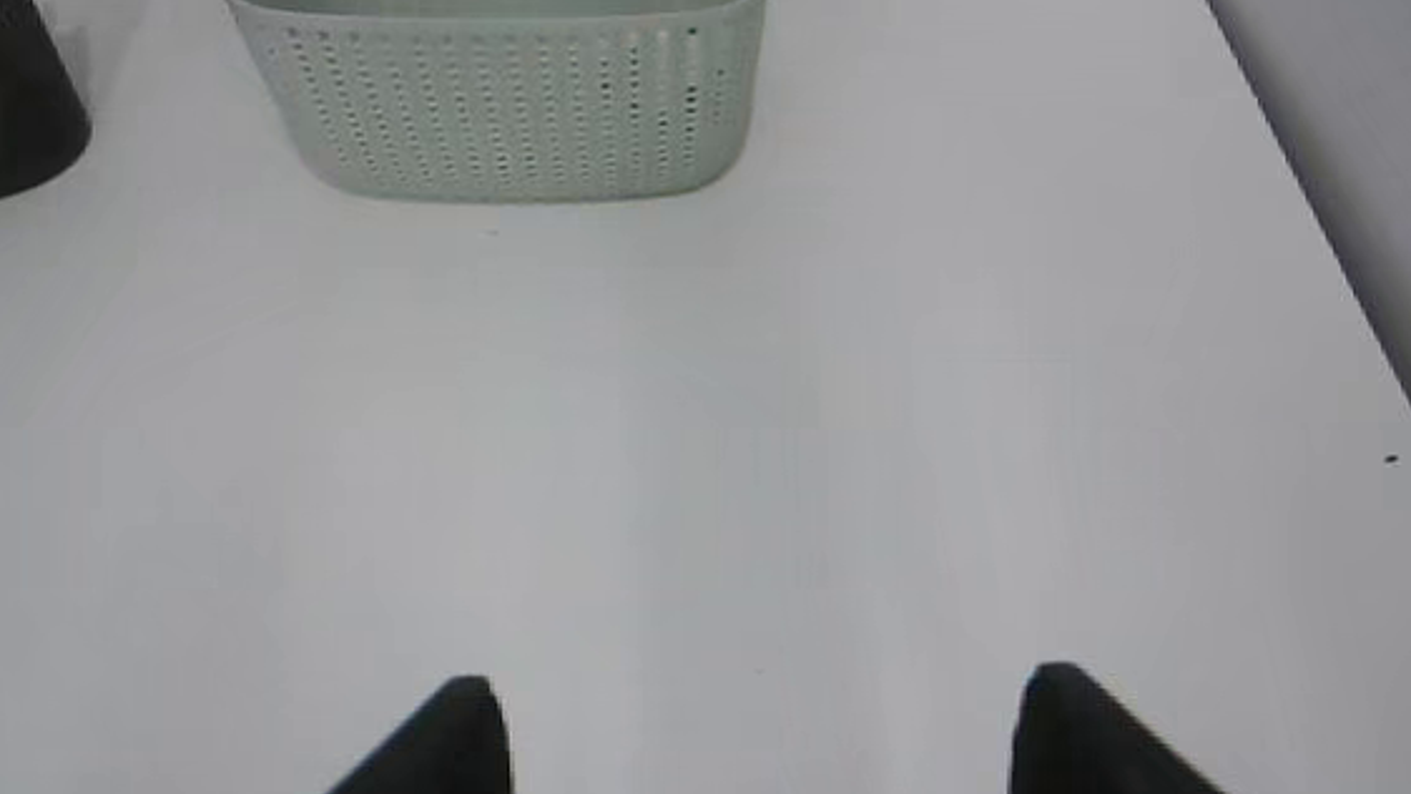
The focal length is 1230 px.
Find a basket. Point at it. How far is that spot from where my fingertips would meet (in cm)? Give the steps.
Where the fingertips would meet: pixel (769, 762), depth ≈ 12.1 cm
Basket: pixel (503, 61), depth ≈ 45.3 cm
Ahead = object depth - fingertip depth = 45.3 - 12.1 = 33.2 cm
Right of the fingertips ≈ -10.0 cm
Down from the fingertips ≈ -18.7 cm
Straight-line distance = sqrt(ahead^2 + right^2 + down^2) = sqrt(33.2^2 + (-10.0)^2 + (-18.7)^2) = 39.4 cm
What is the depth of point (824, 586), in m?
0.398
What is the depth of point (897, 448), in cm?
43.4
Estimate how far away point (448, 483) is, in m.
0.420
